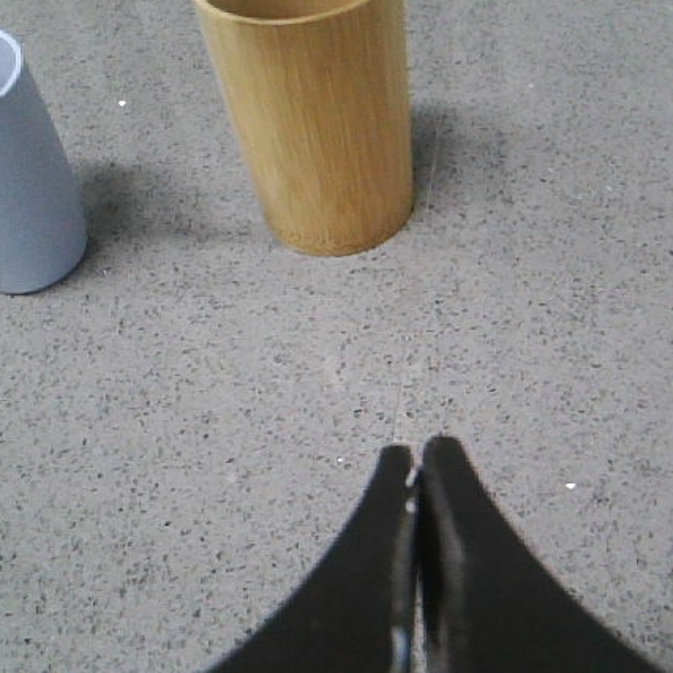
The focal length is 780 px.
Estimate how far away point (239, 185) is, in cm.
41.6
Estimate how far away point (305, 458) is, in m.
0.314
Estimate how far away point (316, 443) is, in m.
0.319
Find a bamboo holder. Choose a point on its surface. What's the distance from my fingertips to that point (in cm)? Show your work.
Where the fingertips would meet: pixel (438, 501), depth ≈ 11.7 cm
Bamboo holder: pixel (313, 38), depth ≈ 28.7 cm
Forward = object depth − fingertip depth = 28.7 − 11.7 = 17.0 cm
Right of the fingertips ≈ -4.1 cm
Down from the fingertips ≈ -12.4 cm
Straight-line distance = √(forward² + right² + down²) = √(17.0² + (-4.1)² + (-12.4)²) = 21.4 cm
